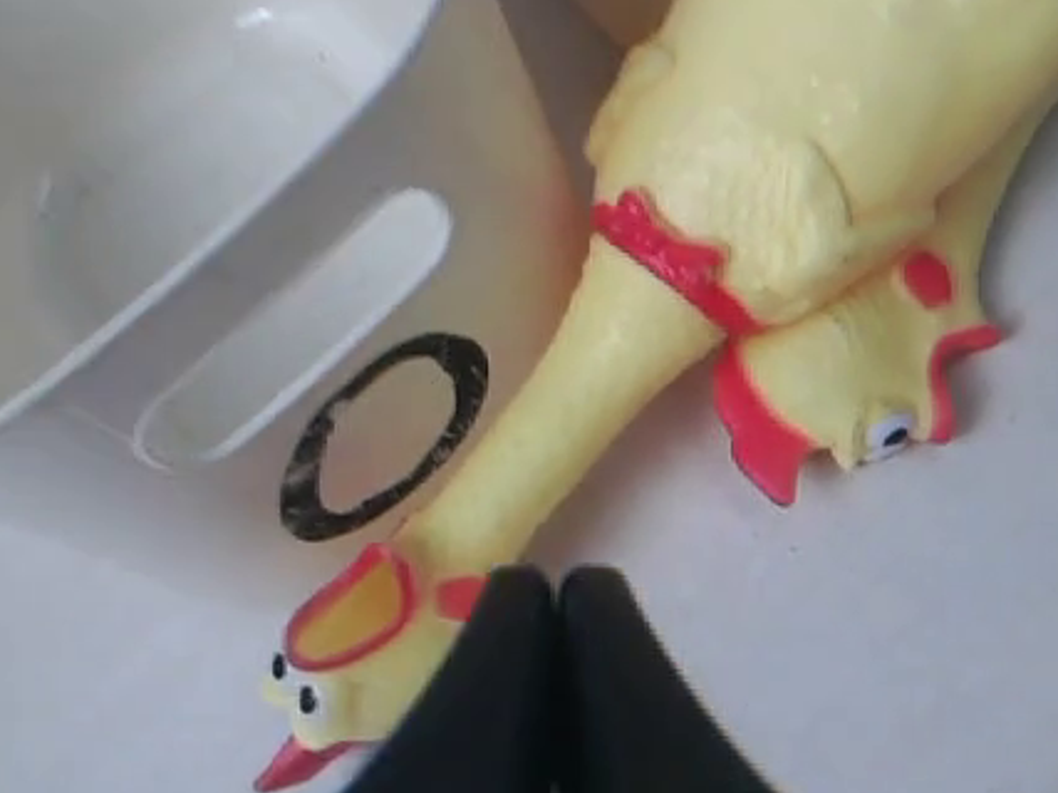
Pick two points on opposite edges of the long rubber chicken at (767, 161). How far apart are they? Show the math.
Real size ≈ 7.9 cm
Endpoints: (617, 80), (913, 241)
Apparent size = √((913 − 617)² + (241 − 80)²) = 337 px
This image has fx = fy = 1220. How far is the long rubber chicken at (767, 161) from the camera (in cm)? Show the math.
Depth = focal length × real size / apparent size = 1220 × 7.9 / 337 = 28.6 cm
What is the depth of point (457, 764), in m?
0.08
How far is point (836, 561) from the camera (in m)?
0.31
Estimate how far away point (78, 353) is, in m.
0.22
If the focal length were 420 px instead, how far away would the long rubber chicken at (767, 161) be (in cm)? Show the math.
Depth = focal length × real size / apparent size = 420 × 7.9 / 337 = 9.8 cm
